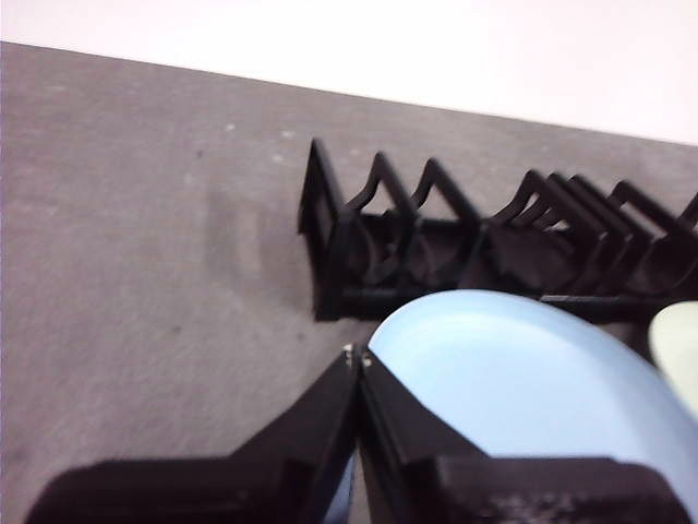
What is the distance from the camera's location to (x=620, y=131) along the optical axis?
36.27 inches

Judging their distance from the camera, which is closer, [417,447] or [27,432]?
[417,447]

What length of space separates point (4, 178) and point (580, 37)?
2.638ft

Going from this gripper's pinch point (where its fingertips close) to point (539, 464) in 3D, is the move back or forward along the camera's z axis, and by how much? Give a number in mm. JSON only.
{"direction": "back", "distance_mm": 77}

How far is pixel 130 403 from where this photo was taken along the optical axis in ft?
0.813

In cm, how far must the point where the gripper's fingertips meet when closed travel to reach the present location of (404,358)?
16.7

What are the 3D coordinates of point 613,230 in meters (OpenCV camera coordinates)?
(0.187, -0.023, 0.363)

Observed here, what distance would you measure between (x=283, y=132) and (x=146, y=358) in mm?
372

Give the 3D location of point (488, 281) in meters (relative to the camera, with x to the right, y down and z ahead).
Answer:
(0.106, 0.015, 0.401)

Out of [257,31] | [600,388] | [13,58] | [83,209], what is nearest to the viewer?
[600,388]

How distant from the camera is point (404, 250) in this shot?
0.324 m

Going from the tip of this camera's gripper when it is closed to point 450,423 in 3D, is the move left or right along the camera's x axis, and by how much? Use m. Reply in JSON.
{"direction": "right", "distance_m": 0.052}

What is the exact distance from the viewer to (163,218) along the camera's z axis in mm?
383

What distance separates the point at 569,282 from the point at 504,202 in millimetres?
200

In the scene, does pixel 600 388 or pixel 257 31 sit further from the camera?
pixel 257 31

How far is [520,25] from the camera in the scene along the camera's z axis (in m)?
0.762

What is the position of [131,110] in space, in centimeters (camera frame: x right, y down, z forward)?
(-24.3, -16.3, 53.5)

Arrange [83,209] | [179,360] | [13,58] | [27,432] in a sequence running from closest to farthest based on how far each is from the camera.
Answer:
[27,432] < [179,360] < [83,209] < [13,58]

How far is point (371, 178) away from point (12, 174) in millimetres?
281

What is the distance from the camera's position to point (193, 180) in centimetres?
44.3

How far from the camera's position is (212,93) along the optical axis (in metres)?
0.632

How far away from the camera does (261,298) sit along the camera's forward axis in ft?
1.091

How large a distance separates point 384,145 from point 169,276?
36.5 centimetres

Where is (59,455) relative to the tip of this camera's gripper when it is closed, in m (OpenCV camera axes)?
(-0.132, 0.059, 0.087)

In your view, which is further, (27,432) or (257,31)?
(257,31)

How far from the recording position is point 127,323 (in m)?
0.289

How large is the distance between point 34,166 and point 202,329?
0.232m
